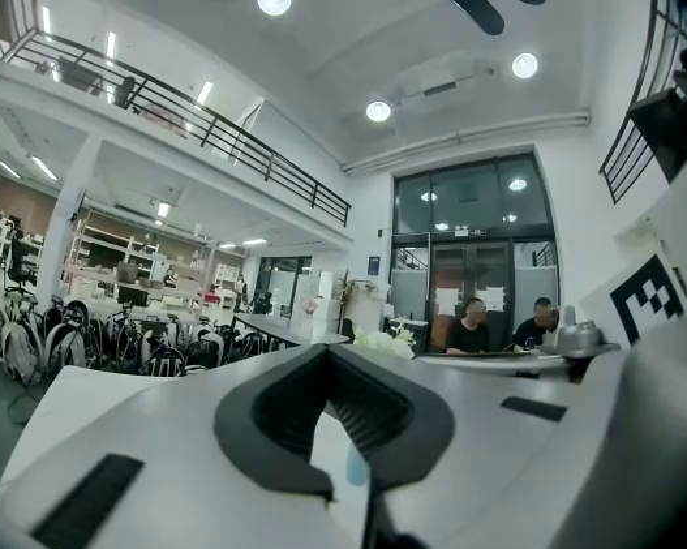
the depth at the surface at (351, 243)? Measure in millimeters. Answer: 5033 mm.
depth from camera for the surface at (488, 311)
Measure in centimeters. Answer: 336.2 cm.
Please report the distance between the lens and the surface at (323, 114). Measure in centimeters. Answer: 390.8 cm.
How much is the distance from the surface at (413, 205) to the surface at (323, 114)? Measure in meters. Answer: 3.212 m.
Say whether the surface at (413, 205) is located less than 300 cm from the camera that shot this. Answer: No.
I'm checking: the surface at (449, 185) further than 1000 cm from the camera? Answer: No.
